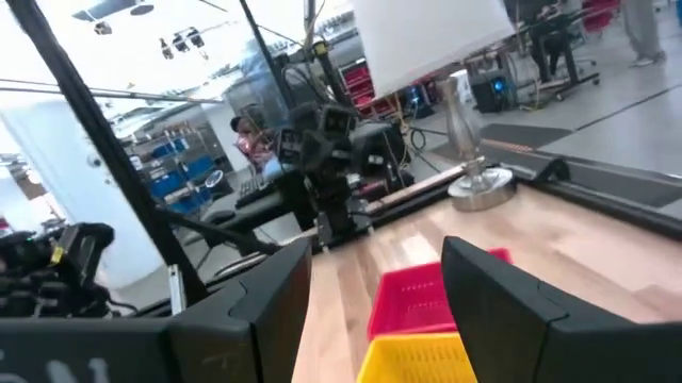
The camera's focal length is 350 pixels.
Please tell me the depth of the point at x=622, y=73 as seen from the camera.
434.3 cm.
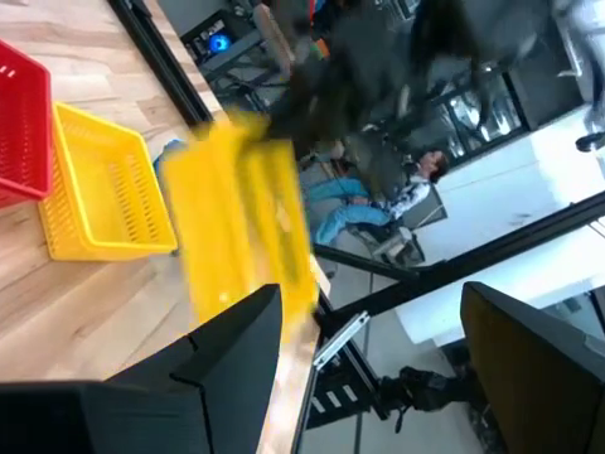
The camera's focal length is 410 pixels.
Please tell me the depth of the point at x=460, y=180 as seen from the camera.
444.8 cm.
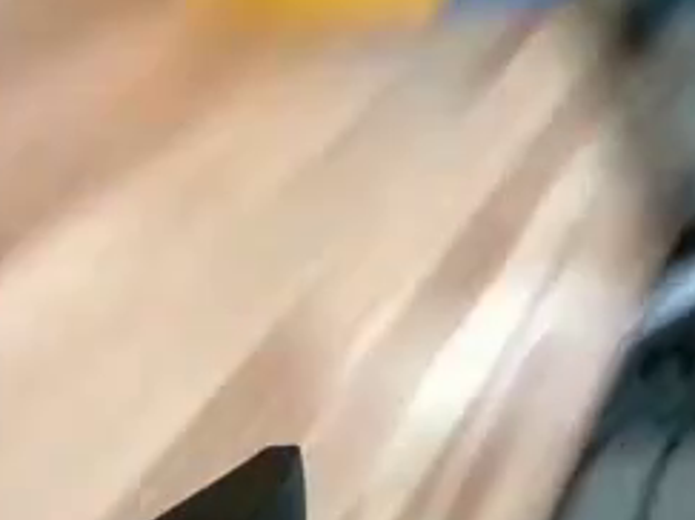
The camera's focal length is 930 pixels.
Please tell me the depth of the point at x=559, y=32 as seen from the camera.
74.1 cm.
